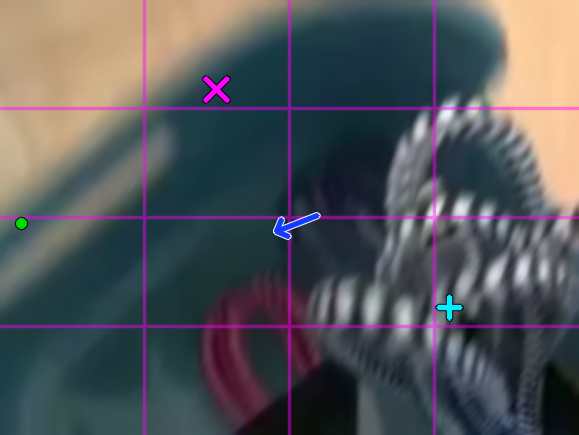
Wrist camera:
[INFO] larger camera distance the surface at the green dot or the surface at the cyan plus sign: the surface at the green dot
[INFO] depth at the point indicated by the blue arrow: 0.180 m
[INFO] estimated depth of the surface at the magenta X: 0.180 m
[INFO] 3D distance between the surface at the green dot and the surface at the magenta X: 0.055 m
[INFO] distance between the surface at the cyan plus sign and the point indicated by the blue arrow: 0.083 m
